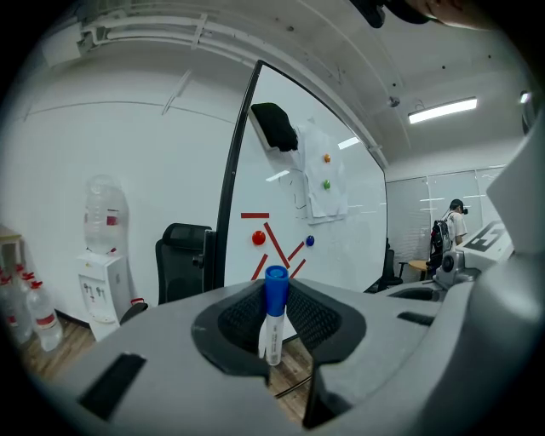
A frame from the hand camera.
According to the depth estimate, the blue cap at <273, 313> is 10.4 cm from the camera.
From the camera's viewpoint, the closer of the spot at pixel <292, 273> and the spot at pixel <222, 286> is the spot at pixel <222, 286>.
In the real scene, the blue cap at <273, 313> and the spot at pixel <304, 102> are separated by 58.0 cm, point to point.
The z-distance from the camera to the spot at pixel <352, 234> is 48.5 cm.
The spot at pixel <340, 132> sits 48.4 cm from the camera.
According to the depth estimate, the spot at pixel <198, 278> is 77.6 cm from the camera.
